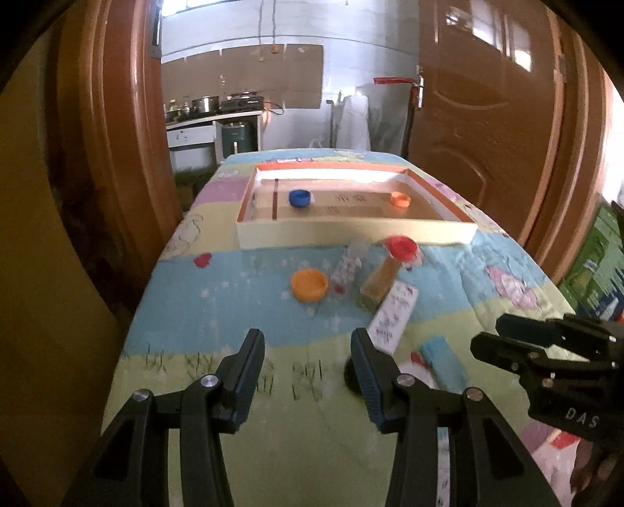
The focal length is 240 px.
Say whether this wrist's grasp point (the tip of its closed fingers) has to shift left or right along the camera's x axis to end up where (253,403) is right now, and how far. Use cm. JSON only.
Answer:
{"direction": "left", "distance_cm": 3.4}

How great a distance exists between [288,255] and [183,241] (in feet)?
0.43

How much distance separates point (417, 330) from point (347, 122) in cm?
153.8

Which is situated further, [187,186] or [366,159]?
[187,186]

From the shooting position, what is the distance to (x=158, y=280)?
20.6 centimetres

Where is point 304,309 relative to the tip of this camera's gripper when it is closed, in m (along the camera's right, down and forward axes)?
(-0.004, -0.005, 0.059)

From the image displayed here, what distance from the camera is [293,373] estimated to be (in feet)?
0.48

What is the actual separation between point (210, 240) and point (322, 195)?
17.5cm

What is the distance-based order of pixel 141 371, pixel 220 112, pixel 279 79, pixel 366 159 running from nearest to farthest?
pixel 141 371 < pixel 366 159 < pixel 220 112 < pixel 279 79

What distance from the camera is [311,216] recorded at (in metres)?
0.30

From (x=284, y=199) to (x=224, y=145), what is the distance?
5.302ft

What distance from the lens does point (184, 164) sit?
1709 mm

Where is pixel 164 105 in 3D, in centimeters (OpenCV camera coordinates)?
(-129.5, -150.0, 145.3)

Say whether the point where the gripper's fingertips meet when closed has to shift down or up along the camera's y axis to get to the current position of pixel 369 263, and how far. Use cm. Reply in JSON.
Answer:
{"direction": "up", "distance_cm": 4.3}

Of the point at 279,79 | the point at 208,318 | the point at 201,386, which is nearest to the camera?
the point at 201,386

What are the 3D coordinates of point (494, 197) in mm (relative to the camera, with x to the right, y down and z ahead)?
(590, -238, 567)

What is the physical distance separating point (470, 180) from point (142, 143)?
92.5 centimetres

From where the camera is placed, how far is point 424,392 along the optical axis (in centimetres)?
6.7

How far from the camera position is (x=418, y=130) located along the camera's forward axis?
967mm

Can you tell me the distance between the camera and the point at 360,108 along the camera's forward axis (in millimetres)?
1224

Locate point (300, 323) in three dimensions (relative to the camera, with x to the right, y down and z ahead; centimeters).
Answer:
(-0.7, 3.9, 17.8)

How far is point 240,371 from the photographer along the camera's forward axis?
8.3 cm

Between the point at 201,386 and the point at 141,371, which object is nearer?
the point at 201,386

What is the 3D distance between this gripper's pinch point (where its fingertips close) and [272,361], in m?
0.04

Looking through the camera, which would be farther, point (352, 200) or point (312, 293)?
point (352, 200)

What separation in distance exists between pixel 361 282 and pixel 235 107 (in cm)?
167.0

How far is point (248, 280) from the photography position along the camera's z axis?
212 mm
